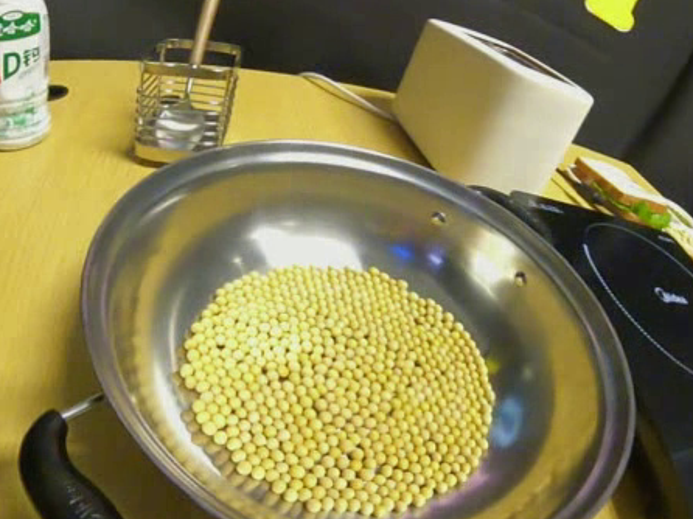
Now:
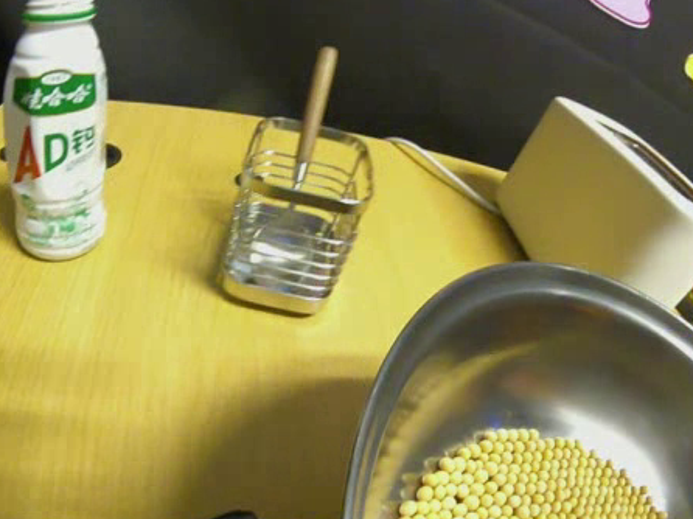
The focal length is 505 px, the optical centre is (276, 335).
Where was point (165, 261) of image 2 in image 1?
[94, 146]
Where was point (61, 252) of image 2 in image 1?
[14, 142]
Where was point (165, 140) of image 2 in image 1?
[102, 80]
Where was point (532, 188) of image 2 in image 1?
[414, 96]
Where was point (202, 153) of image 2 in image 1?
[132, 87]
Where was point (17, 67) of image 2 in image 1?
out of view
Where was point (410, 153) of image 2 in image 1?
[318, 82]
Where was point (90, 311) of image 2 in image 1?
[33, 175]
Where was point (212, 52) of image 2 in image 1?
[144, 18]
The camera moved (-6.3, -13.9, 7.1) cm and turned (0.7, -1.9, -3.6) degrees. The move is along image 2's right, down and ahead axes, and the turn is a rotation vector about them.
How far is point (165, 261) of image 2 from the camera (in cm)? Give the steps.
In image 1: (94, 146)
Lens distortion: too large to triangulate
Depth by eye ≈ 34.2 cm
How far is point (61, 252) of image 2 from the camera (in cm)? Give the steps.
In image 1: (14, 142)
Lens distortion: too large to triangulate
Depth by eye ≈ 30.8 cm
